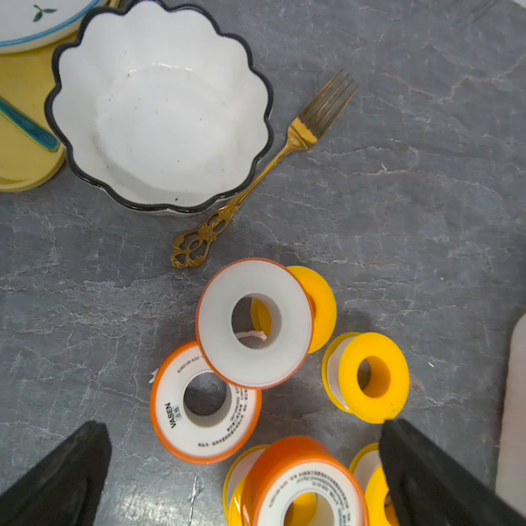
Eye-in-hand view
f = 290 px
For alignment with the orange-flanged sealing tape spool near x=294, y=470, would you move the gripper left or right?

right

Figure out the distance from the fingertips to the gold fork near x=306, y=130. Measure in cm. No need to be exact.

23

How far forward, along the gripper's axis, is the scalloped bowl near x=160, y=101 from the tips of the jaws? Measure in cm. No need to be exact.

19

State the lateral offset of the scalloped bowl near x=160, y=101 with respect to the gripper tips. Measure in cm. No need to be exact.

6 to the left

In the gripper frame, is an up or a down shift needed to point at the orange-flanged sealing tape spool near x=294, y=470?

down

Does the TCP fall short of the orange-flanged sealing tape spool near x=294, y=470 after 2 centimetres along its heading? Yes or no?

yes

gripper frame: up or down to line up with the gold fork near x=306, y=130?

up

